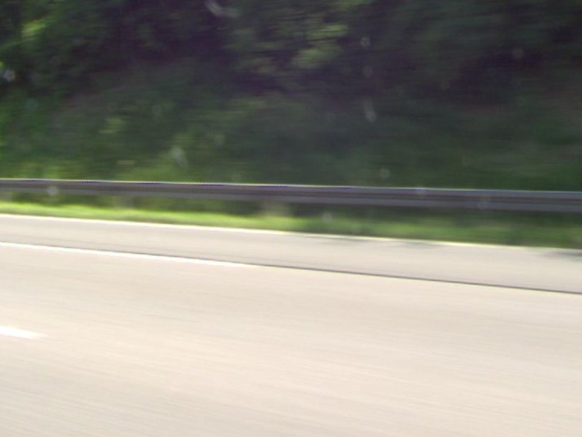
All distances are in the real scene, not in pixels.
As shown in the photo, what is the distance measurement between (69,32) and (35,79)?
2471mm

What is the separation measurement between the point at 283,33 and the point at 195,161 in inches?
191

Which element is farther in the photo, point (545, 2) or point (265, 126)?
point (265, 126)

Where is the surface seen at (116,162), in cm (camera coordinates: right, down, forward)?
(-487, -152, 2250)

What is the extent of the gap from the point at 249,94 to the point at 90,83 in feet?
26.2

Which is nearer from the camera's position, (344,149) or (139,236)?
(139,236)

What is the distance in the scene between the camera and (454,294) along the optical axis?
8264mm

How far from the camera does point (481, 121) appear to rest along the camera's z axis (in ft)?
58.2

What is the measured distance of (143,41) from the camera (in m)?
29.7

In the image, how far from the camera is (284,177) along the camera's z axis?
18.5m

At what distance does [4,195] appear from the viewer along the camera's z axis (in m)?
23.5

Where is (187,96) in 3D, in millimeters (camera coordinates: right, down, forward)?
(-3172, -3604, 24475)

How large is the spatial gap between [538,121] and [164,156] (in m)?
9.72

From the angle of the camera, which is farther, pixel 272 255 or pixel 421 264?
pixel 272 255

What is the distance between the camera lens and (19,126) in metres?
28.4

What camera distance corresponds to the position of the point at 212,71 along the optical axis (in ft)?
86.5

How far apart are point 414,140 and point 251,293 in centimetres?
1061

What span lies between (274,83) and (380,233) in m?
10.8

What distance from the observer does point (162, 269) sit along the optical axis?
32.8ft

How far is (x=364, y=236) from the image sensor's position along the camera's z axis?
13569 mm

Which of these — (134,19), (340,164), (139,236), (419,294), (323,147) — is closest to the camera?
(419,294)

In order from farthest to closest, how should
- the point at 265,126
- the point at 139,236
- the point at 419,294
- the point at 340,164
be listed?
the point at 265,126, the point at 340,164, the point at 139,236, the point at 419,294

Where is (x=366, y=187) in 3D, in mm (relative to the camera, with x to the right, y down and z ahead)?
(1619, -637, 17272)
